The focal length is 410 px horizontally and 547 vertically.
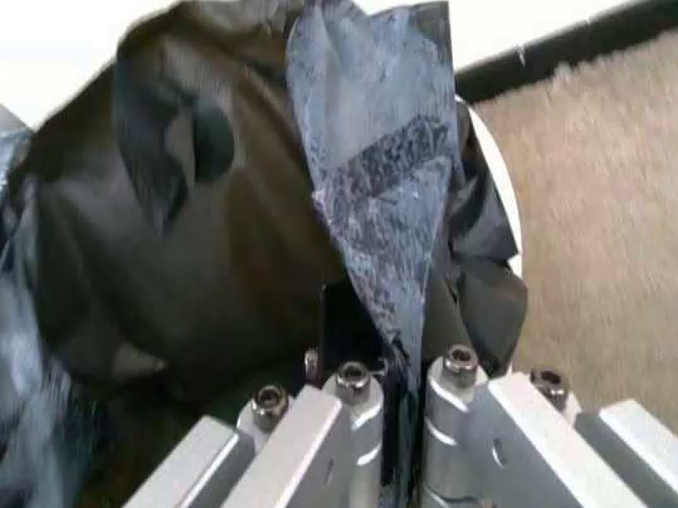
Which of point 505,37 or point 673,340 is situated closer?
point 673,340

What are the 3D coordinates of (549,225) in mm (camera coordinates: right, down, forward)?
(253, -25, 499)

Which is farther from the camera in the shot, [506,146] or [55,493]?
[506,146]

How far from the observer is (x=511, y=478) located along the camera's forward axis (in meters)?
0.073

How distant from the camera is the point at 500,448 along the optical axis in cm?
7.7

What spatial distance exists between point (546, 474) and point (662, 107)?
1.861ft

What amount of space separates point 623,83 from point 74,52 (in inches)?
29.24

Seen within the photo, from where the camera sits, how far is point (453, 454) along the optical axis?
9.0cm

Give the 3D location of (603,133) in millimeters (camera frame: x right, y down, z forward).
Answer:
(323, -110, 506)

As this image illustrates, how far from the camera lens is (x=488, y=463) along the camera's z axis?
80 mm

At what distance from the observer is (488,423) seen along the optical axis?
79 mm

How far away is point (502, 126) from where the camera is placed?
0.572 m

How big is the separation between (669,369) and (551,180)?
200mm

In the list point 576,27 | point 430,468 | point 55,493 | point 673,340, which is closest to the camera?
point 430,468

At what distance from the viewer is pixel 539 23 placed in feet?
1.693

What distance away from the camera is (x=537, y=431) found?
0.068 metres

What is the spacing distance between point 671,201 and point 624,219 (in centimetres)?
4.4

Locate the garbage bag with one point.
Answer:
(384,198)
